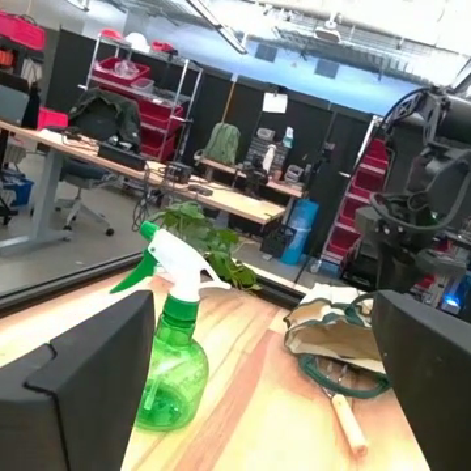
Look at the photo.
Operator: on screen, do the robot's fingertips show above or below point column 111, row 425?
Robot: above
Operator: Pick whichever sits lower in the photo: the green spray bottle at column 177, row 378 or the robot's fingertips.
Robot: the green spray bottle at column 177, row 378
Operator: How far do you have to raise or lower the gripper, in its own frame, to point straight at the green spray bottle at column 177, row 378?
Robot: down 18.4 cm
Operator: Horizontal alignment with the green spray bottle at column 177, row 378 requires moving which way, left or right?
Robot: left
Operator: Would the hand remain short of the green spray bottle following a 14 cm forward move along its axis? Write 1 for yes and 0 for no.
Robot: 1
